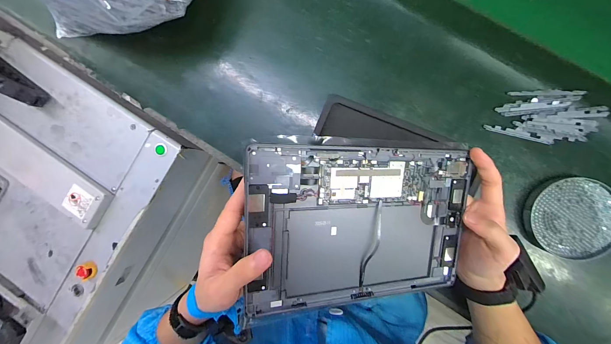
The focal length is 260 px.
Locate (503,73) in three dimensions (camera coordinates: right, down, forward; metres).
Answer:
(0.286, -0.142, 0.380)

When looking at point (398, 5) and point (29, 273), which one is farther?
point (29, 273)

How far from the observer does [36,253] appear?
20.26 inches

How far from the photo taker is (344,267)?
0.955 ft

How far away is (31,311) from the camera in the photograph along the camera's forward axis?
50.3cm

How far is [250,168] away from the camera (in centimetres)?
23.4

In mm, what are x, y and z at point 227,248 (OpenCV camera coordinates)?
(-74, 73, 251)

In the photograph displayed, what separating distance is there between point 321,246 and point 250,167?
11.2 centimetres

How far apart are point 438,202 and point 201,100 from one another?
0.396 metres

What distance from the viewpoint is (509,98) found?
0.385 meters

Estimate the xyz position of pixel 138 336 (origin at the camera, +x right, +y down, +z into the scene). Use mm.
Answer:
(-218, 216, 346)

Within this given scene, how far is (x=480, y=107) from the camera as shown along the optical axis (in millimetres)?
393

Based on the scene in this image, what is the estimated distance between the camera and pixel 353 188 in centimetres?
27.0

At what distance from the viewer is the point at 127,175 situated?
0.499 m

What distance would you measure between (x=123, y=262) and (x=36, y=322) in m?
0.184

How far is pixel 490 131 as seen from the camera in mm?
390

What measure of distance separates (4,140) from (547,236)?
0.947 metres

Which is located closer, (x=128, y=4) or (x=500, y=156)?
(x=128, y=4)

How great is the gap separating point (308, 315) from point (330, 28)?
0.449m

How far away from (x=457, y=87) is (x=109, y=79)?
0.576m

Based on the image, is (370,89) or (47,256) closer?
(370,89)
